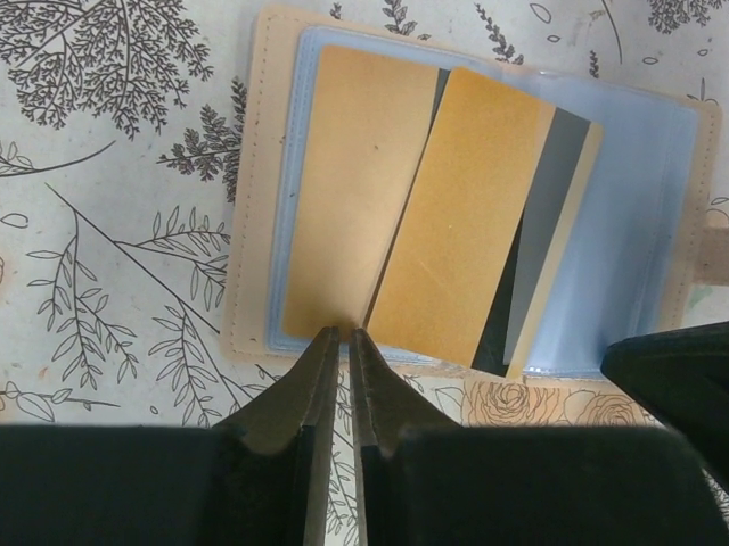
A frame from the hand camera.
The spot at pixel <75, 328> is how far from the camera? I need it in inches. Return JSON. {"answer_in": 5.5}
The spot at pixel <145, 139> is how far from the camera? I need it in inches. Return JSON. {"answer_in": 5.5}
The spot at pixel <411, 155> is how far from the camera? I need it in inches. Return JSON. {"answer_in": 5.8}
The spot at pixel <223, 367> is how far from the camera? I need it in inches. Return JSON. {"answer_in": 5.9}
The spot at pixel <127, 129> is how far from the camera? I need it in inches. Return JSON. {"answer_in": 5.5}
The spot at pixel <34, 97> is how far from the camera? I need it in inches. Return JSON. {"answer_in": 5.3}
